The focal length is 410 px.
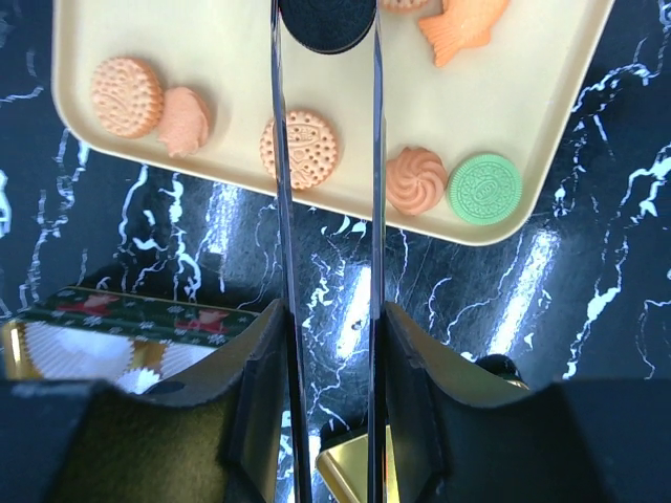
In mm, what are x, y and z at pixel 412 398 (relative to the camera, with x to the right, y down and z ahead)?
(14, 27, 78)

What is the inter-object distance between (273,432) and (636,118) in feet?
0.90

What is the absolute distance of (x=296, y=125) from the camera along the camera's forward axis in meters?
0.25

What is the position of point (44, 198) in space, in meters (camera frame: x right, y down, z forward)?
(-0.209, -0.041, 0.287)

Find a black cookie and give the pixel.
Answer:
(326, 23)

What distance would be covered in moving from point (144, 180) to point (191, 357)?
12.5 centimetres

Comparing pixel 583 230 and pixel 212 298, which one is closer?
pixel 583 230

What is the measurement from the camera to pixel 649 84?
24.1 cm

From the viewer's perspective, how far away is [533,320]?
289mm

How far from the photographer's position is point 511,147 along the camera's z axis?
0.25 m

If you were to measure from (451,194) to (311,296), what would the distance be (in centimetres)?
11.8

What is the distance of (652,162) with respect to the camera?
25.3 cm

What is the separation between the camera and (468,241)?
26.1 cm

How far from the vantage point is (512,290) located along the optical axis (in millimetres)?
284

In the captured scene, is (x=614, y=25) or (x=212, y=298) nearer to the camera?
(x=614, y=25)

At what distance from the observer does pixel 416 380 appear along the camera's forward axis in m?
0.08

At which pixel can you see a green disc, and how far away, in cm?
(485,188), 25.3 cm

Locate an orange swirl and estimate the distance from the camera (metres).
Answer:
(415, 179), 0.250 metres

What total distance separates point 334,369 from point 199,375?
0.785 feet

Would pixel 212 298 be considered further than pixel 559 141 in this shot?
Yes
